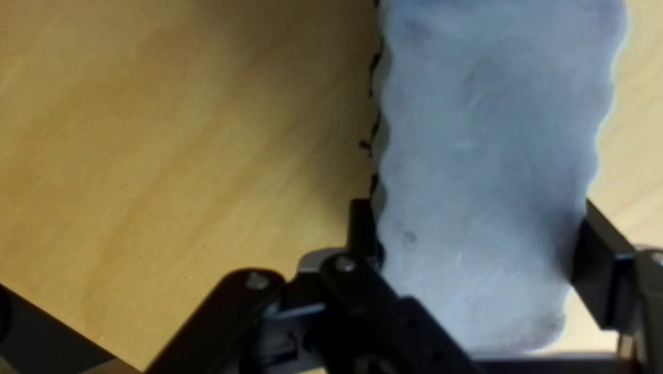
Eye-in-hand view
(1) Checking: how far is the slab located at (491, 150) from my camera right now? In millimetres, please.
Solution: 136 millimetres
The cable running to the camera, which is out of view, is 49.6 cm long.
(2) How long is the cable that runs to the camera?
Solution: 49.6 cm
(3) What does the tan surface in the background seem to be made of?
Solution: It seems to be made of light-coloured wood.
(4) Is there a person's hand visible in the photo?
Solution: No, there isn't.
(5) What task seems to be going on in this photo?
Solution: A black gripper seems to be grasping a bluish-grey object with wavy edges.
